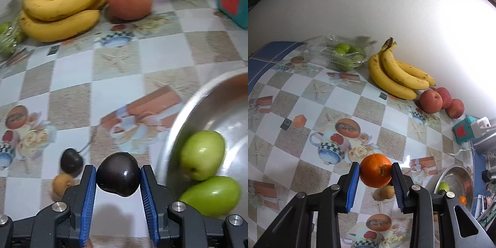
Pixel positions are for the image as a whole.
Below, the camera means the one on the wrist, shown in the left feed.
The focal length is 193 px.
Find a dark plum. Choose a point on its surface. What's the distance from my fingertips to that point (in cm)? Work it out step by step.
Where the fingertips would meet: pixel (117, 174), depth ≈ 12.9 cm
Dark plum: pixel (118, 177), depth ≈ 11.6 cm
Forward = object depth − fingertip depth = 11.6 − 12.9 = -1.3 cm
Right of the fingertips ≈ 0.1 cm
Down from the fingertips ≈ -0.2 cm
Straight-line distance = √(forward² + right² + down²) = √((-1.3)² + 0.1² + (-0.2)²) = 1.3 cm
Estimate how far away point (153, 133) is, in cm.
20.1
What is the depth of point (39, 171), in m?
0.225
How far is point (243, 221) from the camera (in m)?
0.062
